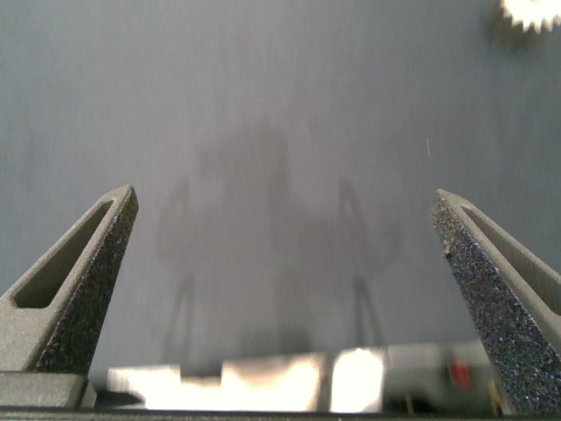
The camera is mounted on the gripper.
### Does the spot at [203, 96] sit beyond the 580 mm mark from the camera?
Nope.

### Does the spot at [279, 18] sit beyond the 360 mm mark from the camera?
Nope.

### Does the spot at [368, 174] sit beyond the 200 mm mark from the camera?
Yep.

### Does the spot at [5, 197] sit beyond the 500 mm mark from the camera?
Nope.

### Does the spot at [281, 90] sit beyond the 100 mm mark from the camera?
Yep.

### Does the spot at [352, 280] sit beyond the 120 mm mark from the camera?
Yep.

